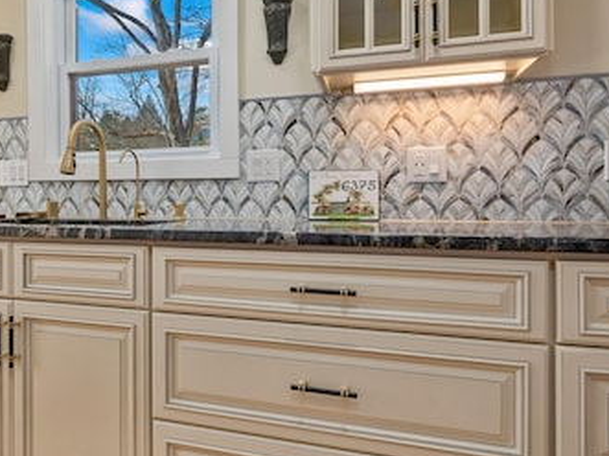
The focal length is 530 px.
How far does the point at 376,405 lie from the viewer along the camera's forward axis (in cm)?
132

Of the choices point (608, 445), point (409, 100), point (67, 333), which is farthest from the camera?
point (409, 100)

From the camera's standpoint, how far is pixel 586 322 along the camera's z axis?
48.4 inches

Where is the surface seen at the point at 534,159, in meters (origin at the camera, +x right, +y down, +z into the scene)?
(0.73, -0.23, 1.87)

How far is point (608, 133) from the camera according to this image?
1831mm

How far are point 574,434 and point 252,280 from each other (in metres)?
0.76

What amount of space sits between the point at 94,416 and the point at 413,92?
1480mm

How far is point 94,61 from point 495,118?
1670 mm

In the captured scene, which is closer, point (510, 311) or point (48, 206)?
point (510, 311)

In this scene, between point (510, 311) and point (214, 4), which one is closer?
point (510, 311)

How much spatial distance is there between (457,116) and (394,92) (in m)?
0.23

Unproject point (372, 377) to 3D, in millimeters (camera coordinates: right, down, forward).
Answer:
(147, 347, 1319)

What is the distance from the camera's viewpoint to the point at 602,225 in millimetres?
1759

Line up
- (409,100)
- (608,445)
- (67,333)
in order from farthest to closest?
(409,100), (67,333), (608,445)

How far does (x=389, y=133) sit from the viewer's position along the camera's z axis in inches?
76.9

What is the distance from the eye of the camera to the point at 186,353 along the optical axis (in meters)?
1.42

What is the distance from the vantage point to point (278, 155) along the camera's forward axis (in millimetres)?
2022

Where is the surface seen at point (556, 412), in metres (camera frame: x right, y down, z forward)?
(0.52, 0.39, 1.26)

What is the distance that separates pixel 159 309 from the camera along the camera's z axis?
1418mm

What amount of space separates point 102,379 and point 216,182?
35.5 inches

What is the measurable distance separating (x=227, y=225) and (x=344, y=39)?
698mm

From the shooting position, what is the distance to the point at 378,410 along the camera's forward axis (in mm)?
1322
